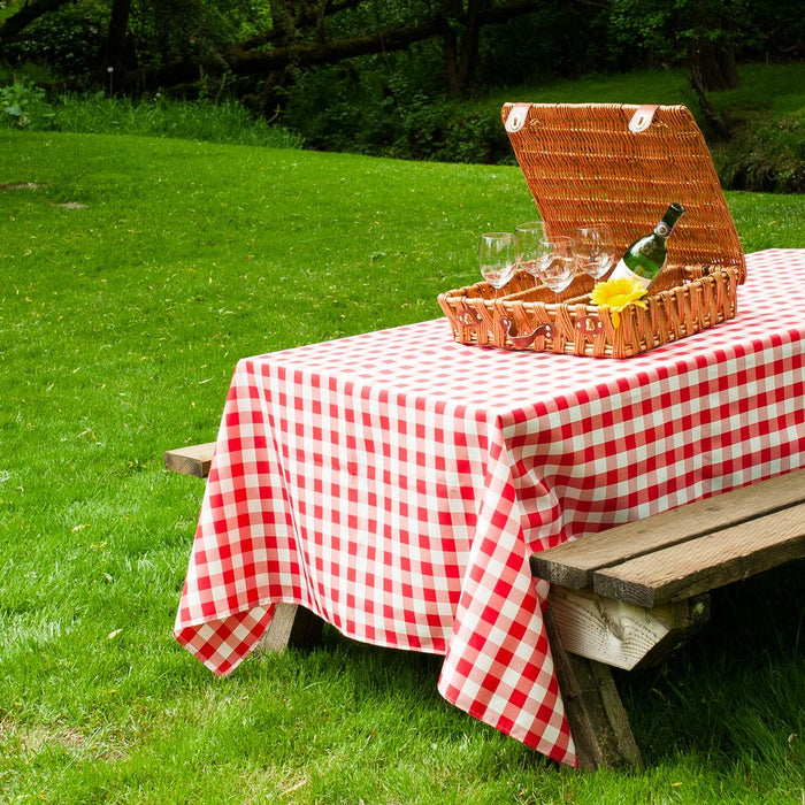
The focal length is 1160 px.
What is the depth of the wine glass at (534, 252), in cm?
351.0
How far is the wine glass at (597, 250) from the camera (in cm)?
341.2
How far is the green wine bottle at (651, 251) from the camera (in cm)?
332.2
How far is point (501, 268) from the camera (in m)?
3.494
